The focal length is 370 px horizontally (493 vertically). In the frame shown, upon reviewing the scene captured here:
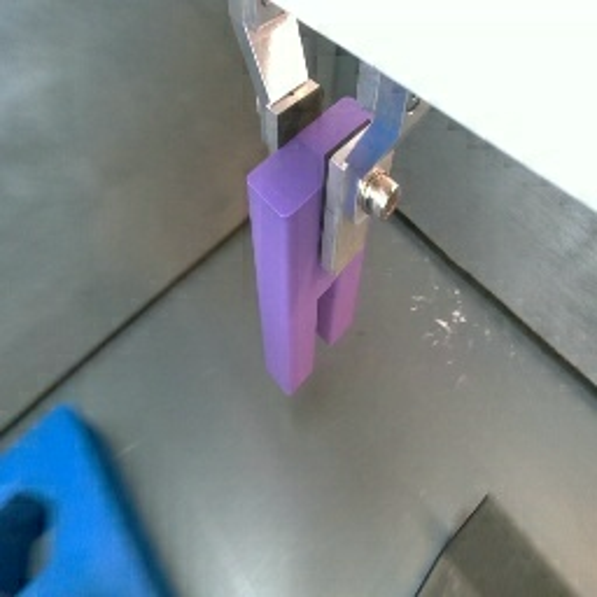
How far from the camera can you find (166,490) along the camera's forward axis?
25.0cm

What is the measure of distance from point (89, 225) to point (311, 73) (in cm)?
22.8

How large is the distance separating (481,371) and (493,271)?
6.4cm

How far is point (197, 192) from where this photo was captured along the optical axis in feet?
1.037

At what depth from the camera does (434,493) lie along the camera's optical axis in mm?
244

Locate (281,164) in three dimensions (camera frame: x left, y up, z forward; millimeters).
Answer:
(4, 39, 138)

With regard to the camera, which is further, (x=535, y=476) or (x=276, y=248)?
(x=535, y=476)

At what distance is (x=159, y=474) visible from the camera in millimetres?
254

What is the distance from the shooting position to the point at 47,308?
0.885 feet

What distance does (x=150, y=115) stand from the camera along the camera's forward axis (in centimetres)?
29.1

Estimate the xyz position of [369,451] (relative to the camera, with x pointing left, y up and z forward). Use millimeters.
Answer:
(-55, -80, 257)

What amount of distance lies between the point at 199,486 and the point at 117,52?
249mm

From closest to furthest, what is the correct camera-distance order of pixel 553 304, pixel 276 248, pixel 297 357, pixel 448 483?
1. pixel 276 248
2. pixel 297 357
3. pixel 448 483
4. pixel 553 304

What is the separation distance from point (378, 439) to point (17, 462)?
227mm

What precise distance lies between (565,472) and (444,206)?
174 millimetres

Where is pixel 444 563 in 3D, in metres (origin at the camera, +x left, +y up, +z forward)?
(-0.093, -0.120, 0.221)

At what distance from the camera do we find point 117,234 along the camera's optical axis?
288mm

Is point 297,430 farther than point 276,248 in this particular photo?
Yes

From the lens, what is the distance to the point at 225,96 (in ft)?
1.049

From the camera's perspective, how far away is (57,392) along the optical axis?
281 mm

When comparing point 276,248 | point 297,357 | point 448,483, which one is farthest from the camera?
point 448,483

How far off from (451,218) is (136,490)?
0.295 m

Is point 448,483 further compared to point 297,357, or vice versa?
point 448,483
